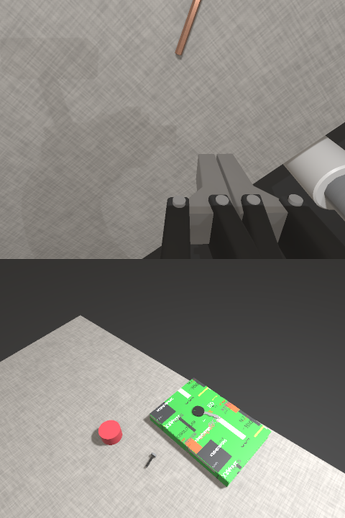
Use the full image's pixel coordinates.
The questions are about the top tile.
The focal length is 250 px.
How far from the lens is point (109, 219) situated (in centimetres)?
40.6

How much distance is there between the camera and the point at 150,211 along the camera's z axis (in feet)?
1.335

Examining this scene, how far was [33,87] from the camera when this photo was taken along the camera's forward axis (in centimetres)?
29.6

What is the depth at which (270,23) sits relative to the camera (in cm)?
29.0

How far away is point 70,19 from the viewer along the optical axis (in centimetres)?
26.6

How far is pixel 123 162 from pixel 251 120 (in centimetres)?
18.8

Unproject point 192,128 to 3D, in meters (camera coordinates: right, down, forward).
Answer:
(0.028, -0.001, 0.343)

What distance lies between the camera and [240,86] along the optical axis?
1.055 feet

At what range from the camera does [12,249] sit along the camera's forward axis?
419mm

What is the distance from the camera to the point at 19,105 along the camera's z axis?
0.304m

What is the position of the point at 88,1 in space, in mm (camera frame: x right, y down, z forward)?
(-90, -135, 261)

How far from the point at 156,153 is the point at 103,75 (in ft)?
0.429

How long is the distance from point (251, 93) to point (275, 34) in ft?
0.243

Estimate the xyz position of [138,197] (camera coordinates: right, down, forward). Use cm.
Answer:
(-5.4, 10.7, 39.1)

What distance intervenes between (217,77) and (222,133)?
8.0 centimetres

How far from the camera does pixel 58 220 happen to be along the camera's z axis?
0.398 meters
